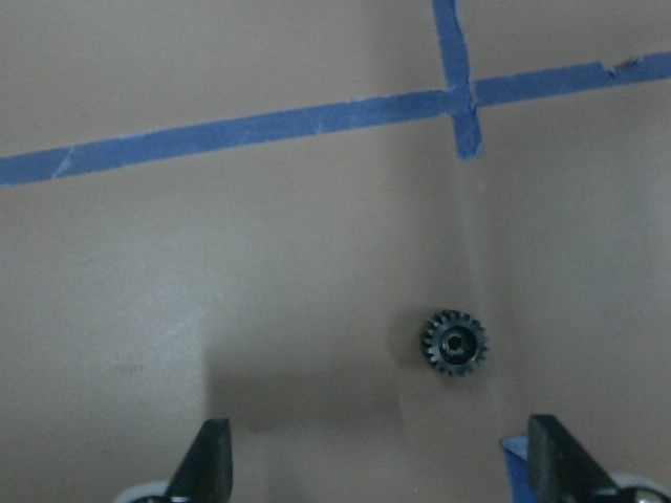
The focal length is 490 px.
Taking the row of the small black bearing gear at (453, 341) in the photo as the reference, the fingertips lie below it.
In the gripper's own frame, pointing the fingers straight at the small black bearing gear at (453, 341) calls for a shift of 0.028 m to the right and 0.025 m up.
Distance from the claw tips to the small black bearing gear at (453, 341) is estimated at 0.040 m.
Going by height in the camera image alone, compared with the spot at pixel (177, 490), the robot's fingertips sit higher.
